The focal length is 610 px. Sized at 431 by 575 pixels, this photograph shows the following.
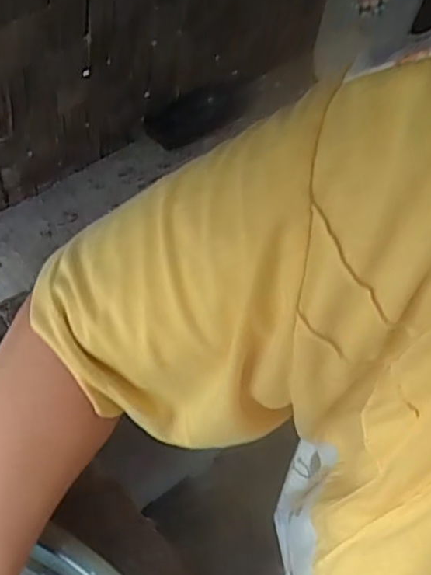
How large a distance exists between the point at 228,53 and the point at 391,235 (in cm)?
60.8

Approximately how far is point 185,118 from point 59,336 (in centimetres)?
48.8

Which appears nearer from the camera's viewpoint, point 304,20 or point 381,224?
point 381,224

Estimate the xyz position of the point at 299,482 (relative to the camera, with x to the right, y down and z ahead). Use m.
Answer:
(0.049, 0.114, 0.349)

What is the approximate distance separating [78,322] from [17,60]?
350 millimetres

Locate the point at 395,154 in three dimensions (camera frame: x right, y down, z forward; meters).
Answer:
(0.052, -0.037, 0.192)

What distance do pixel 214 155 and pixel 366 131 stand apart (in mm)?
70

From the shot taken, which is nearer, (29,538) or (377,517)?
(377,517)

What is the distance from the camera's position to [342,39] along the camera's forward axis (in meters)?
0.76

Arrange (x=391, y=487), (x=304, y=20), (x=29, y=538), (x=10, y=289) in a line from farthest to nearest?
(x=304, y=20)
(x=10, y=289)
(x=29, y=538)
(x=391, y=487)

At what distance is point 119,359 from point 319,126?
13.2 centimetres

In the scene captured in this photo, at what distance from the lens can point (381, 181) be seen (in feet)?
0.63

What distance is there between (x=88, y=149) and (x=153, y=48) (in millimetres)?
118

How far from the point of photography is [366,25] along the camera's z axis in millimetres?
725

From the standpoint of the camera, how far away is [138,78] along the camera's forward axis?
0.67m

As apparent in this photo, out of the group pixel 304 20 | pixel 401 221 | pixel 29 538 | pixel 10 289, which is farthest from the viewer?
pixel 304 20

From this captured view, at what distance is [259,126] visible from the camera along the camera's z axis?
0.24 metres

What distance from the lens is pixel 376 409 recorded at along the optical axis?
9.00 inches

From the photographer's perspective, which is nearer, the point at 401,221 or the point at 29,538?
the point at 401,221

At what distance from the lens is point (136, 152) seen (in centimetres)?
69.5

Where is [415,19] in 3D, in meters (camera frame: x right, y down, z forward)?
(0.212, -0.284, 0.737)

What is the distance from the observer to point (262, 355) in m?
0.24

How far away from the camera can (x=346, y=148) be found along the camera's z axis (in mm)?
200
